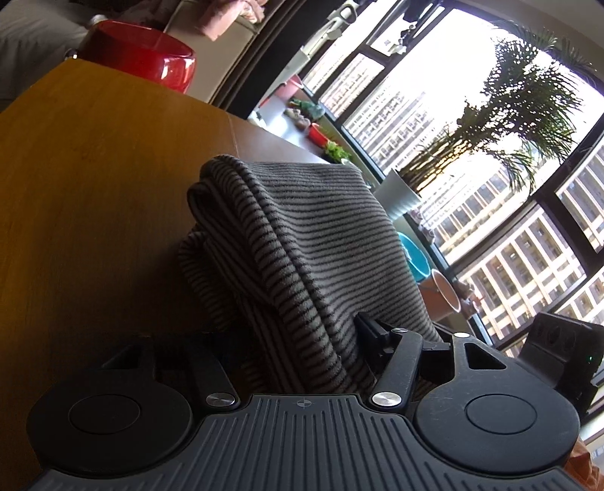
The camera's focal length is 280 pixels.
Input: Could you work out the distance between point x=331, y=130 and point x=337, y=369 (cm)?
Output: About 304.8 cm.
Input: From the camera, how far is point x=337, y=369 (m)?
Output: About 0.105 m.
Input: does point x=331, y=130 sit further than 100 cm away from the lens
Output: Yep
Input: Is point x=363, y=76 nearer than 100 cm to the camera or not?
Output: Nope
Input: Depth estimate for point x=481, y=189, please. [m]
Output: Its depth is about 1.795 m.
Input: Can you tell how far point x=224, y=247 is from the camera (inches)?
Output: 5.1 in, roughly.
